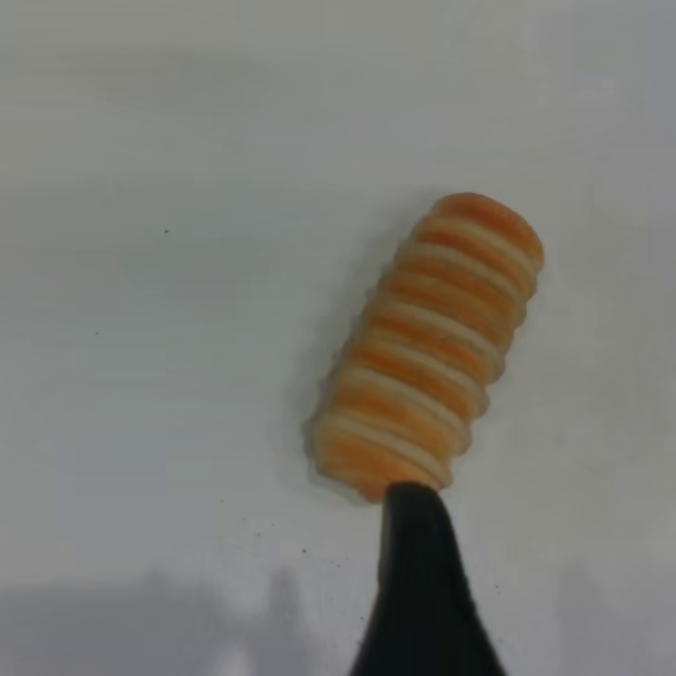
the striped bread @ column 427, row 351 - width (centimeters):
5.4
